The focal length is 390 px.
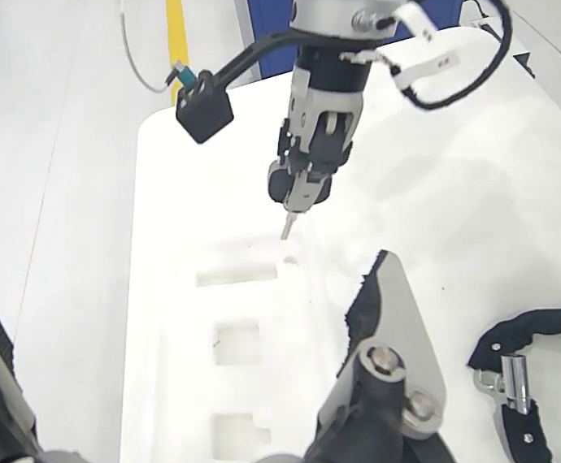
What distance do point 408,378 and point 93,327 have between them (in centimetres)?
122.8

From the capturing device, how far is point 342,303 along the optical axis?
0.466 metres

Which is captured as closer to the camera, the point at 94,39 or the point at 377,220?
the point at 377,220

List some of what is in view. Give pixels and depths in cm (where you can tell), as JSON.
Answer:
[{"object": "tray", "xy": [162, 365], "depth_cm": 40.7}, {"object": "key", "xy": [287, 227]}]

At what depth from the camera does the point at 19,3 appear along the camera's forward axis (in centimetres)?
282.5

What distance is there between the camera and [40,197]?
148.1 cm

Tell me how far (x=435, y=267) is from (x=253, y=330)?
0.212 metres

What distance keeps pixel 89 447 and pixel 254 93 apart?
3.162 ft

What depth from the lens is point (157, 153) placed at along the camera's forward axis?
648 millimetres

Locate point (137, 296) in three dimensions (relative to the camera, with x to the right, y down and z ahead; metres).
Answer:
(-0.175, 0.083, 0.464)

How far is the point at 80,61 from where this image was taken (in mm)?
2077

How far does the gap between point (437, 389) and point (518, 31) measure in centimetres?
195.7

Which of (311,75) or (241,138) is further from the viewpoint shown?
(241,138)

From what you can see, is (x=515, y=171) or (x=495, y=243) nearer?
(x=495, y=243)

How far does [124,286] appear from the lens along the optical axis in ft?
3.930

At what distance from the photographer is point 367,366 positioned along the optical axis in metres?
0.089

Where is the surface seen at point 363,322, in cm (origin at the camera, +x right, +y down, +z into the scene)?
(2.1, 2.3, 10.7)

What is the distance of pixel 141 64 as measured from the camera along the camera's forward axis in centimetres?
193.2
